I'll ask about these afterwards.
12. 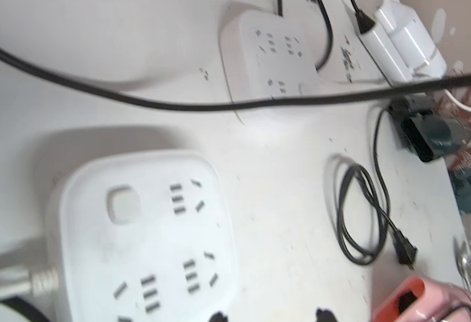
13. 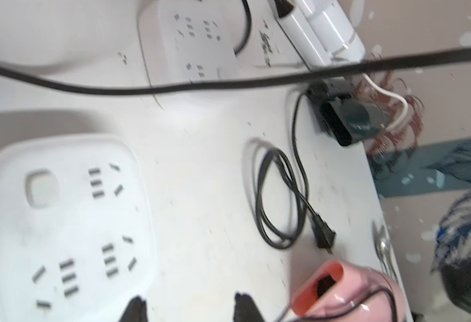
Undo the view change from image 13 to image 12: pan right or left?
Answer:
right
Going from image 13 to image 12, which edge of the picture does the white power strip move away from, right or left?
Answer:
left
